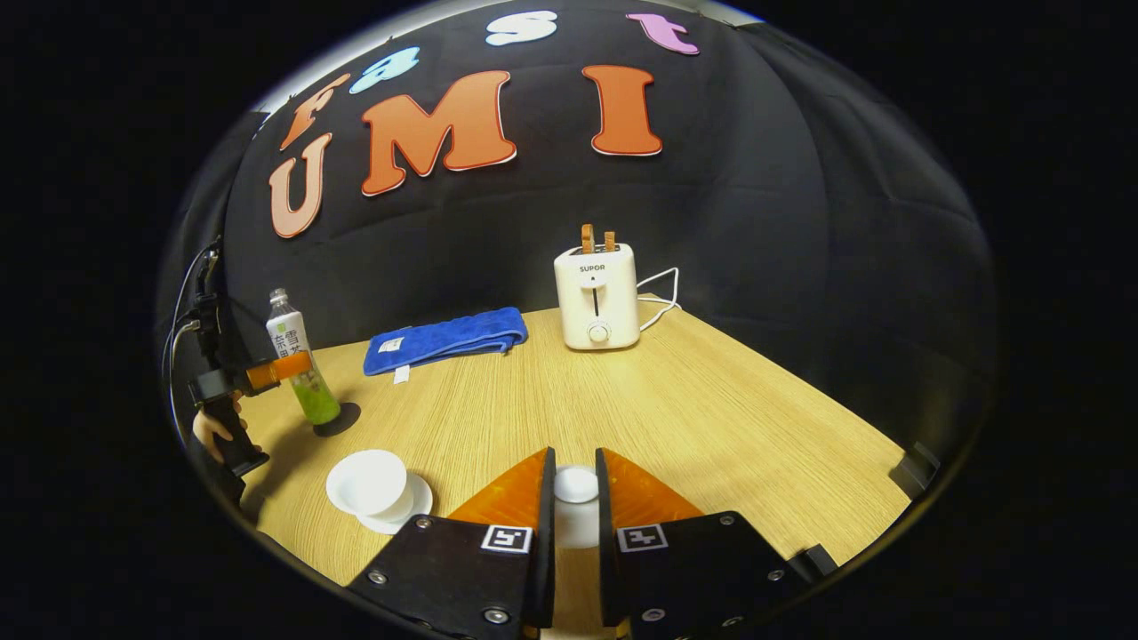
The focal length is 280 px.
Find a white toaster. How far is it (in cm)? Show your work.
Location: (594, 274)
Edge pixels: (559, 299), (637, 294)
Span in the image = sqrt((637 - 559)^2 + (299 - 294)^2) = 78 px
Actual span: about 12.1 cm
Depth = focal length * actual span / span in the image = 280 * 12.1 / 78 = 43.4 cm
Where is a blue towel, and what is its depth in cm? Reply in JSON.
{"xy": [487, 332], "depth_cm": 53.2}
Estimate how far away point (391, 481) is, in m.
0.14
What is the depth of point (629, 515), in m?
0.08
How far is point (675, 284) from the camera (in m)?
0.66
